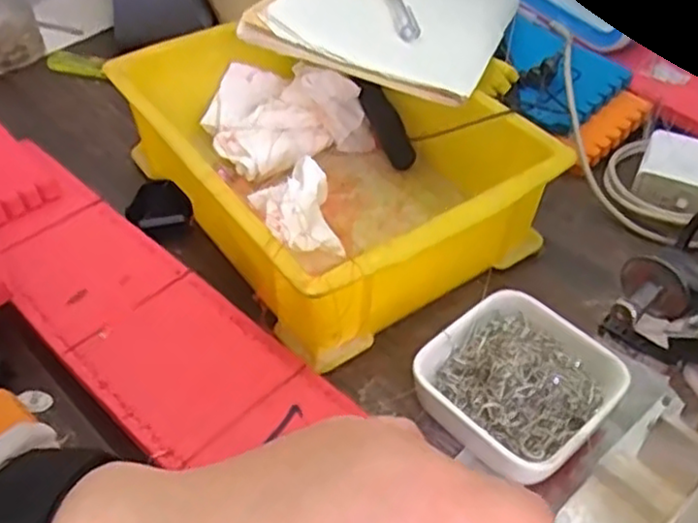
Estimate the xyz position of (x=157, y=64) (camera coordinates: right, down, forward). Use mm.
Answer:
(-125, -128, 462)

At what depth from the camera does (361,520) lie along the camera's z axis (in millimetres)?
199

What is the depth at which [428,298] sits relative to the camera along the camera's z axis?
401mm

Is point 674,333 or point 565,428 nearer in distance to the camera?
point 674,333

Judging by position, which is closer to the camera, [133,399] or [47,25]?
[133,399]

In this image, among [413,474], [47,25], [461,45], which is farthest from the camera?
[47,25]

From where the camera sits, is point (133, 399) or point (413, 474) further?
point (133, 399)

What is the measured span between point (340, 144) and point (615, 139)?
0.188m

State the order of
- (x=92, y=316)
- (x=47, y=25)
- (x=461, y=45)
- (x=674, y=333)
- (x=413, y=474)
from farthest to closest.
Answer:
(x=47, y=25), (x=461, y=45), (x=92, y=316), (x=674, y=333), (x=413, y=474)

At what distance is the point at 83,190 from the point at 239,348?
16.6 centimetres

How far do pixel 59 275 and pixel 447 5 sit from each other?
1.040 ft

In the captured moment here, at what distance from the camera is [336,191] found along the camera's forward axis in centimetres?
45.8

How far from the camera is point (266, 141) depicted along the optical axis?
1.512 feet

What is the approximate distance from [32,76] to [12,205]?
0.197 meters

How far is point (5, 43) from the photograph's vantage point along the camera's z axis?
56.4 centimetres

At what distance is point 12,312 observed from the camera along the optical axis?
36.3 cm

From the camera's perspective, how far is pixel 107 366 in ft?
1.142

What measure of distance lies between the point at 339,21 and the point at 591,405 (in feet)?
0.905

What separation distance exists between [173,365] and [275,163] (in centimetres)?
16.7

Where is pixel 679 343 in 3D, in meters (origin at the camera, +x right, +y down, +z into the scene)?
(0.109, 0.027, 0.235)

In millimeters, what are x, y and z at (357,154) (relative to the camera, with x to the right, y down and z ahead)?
(6, -73, 486)

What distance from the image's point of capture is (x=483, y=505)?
8.42 inches

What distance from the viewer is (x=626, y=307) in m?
0.233
